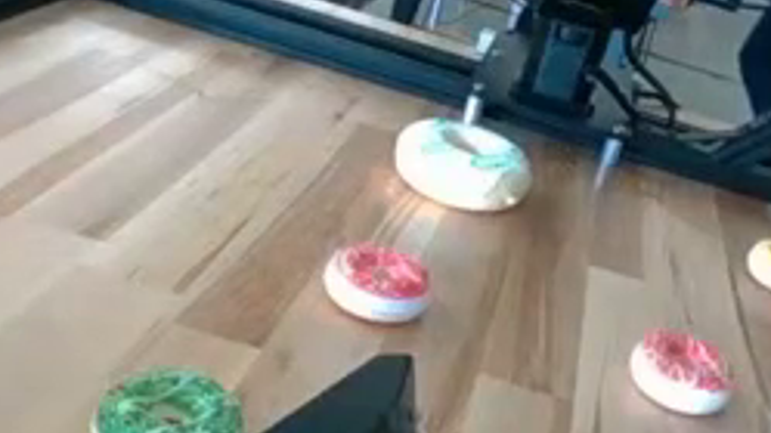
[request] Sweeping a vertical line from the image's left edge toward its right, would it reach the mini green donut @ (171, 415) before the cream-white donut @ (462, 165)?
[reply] yes
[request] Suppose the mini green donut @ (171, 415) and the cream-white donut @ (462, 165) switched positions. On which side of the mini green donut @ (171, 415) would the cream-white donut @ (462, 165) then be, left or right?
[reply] left
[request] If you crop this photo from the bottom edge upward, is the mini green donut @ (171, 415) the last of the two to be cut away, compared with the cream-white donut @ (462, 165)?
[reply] no
